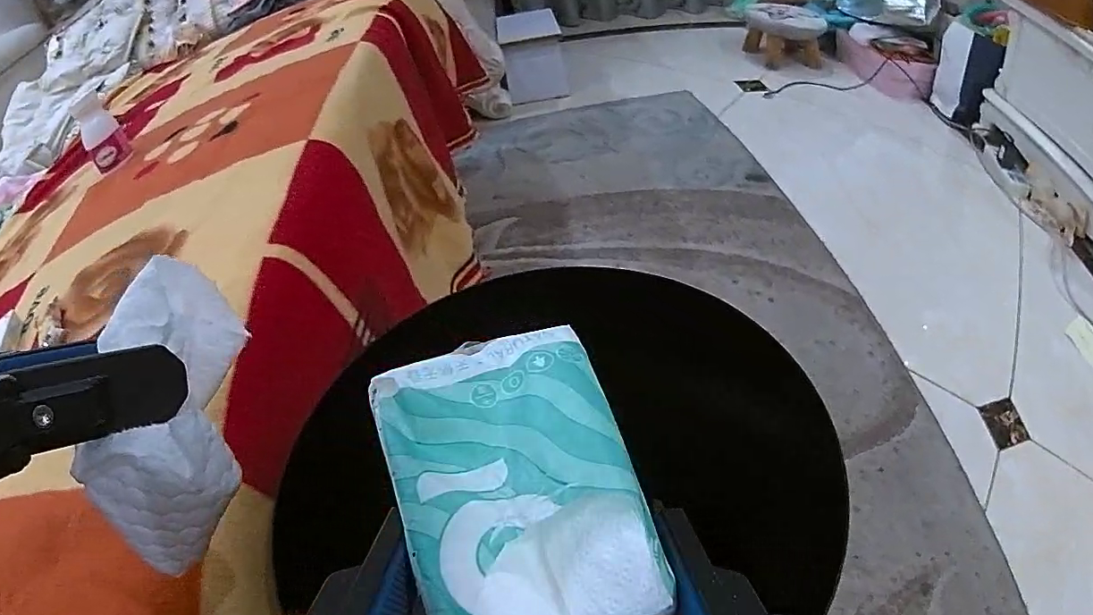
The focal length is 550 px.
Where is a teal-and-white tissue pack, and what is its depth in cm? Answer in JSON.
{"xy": [532, 541], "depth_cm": 9.8}
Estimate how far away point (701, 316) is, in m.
0.217
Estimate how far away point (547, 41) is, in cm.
124.4
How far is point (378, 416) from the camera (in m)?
0.118
